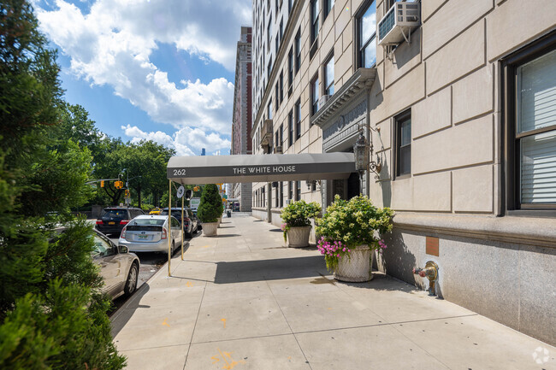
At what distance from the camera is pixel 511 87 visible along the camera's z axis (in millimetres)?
4590

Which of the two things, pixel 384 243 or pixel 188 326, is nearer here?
pixel 188 326

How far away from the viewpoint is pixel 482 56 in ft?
16.3

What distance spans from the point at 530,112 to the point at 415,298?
346cm

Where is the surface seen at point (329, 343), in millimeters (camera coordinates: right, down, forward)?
(651, 1990, 3996)

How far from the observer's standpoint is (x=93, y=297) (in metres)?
2.48

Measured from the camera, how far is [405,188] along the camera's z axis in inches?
276

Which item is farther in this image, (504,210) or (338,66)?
(338,66)

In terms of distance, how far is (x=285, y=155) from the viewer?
918 centimetres

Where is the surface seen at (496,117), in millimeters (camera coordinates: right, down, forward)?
(3216, -994, 4676)

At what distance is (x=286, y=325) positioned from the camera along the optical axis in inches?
182

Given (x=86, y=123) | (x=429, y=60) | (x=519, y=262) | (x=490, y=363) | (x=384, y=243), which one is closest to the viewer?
(x=490, y=363)

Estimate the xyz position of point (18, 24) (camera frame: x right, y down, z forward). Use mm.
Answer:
(-1502, -930, 1838)

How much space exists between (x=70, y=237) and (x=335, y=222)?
5381 mm

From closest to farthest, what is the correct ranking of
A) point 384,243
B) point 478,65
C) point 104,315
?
1. point 104,315
2. point 478,65
3. point 384,243

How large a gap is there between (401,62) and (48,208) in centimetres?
731

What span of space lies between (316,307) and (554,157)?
3.99 meters

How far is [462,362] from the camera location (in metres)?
3.46

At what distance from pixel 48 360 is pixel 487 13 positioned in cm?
649

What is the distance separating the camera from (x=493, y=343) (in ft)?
12.7

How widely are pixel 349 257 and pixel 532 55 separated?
457 centimetres

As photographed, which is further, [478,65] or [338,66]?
[338,66]

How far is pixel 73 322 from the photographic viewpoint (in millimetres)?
1692
